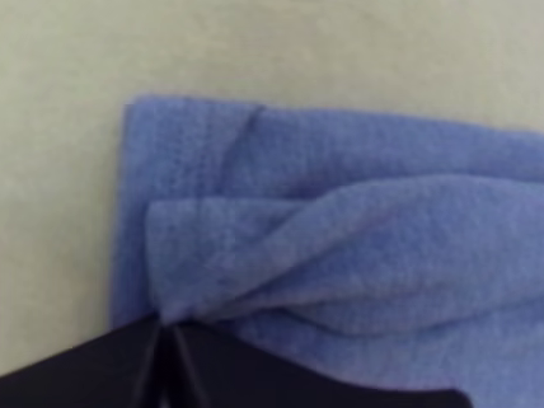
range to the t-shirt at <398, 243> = 13 centimeters
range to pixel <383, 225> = 13 centimeters
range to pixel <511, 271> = 15 centimeters
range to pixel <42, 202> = 11 centimeters
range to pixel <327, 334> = 13 centimeters
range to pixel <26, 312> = 11 centimeters
